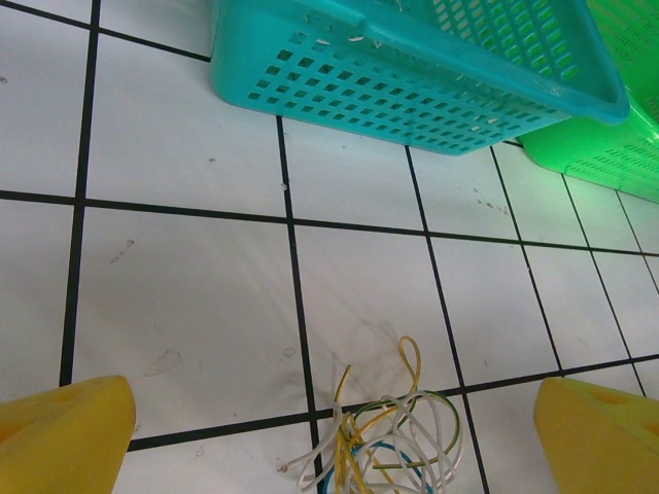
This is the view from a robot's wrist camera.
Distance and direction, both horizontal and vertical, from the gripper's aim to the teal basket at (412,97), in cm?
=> Right by 4.3 centimetres, then up by 4.8 centimetres.
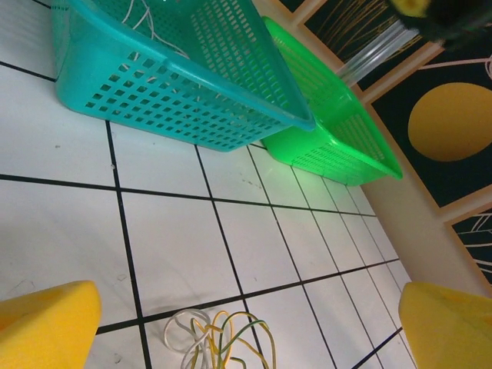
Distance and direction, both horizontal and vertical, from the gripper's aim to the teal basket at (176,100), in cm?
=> Left by 5.9 centimetres, then up by 2.4 centimetres.
